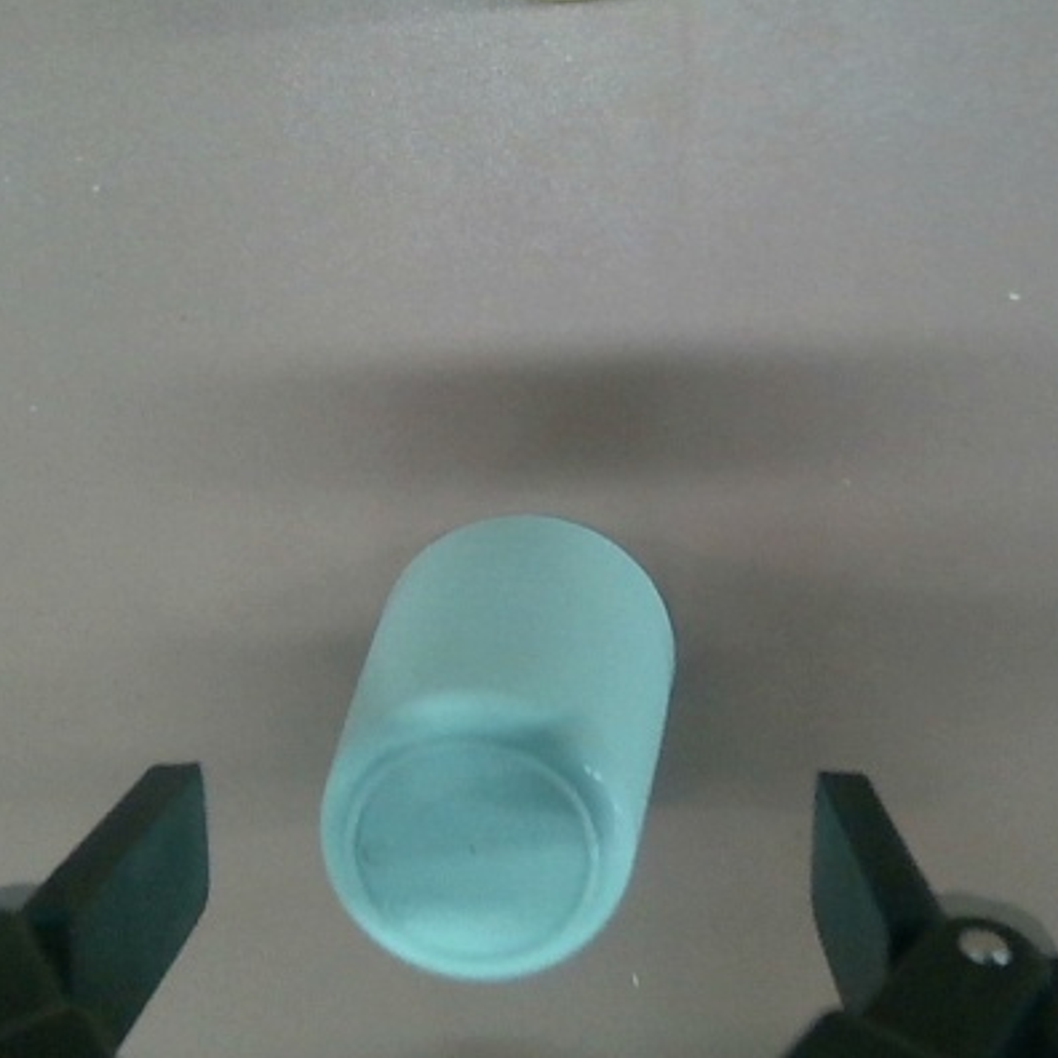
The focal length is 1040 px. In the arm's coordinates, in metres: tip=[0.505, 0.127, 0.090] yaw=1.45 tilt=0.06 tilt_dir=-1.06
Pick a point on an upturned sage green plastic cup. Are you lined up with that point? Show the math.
Upturned sage green plastic cup: pixel (500, 778)
Where the gripper would land: (528, 761)
Gap right in the picture ~ -0.005 m
Gap up in the picture ~ -0.003 m
Picture right, in the arm's axes = (cos(yaw), sin(yaw)) = (cos(1.45), sin(1.45)) = (0.121, 0.993)
Picture up, in the arm's axes = (-sin(yaw), cos(yaw)) = (-0.993, 0.121)
Move = gap right * picture right + gap up * picture up = -0.005 * (0.121, 0.993) + (-0.003) * (-0.993, 0.121) = (0.002, -0.005) m
Goal = tip + move = (0.505, 0.127) + (0.002, -0.005) = (0.507, 0.122) m
Distance to move = sqrt(0.002**2 + (-0.005)**2) = 0.005 m
Lined up (within 0.02 m)? 0.005 < 0.02, so yes
